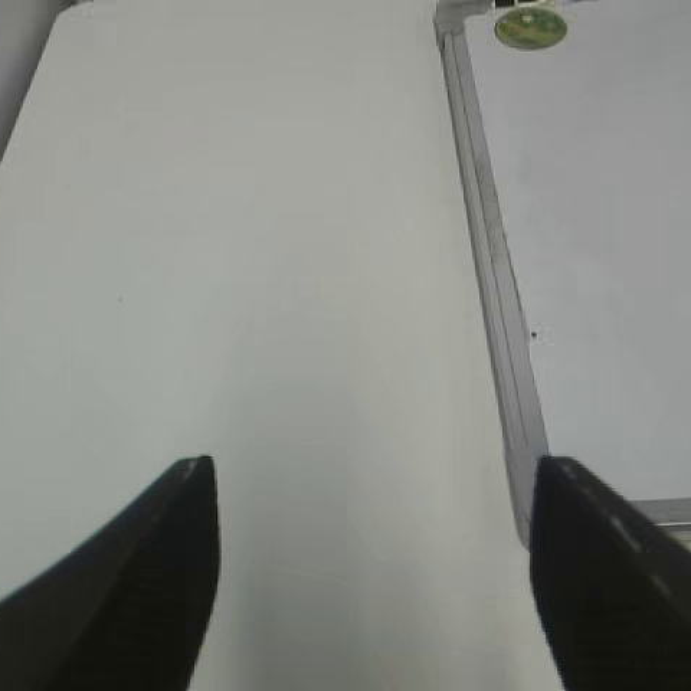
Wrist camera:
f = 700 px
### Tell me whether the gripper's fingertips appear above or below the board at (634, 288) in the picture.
In the picture, the gripper's fingertips are below the board at (634, 288).

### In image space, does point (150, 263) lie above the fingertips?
Yes.

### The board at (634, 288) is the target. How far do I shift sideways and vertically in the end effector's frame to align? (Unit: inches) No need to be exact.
Go 6 inches right and 2 inches down.

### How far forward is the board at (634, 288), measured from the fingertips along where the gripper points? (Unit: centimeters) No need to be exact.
27 centimeters ahead.

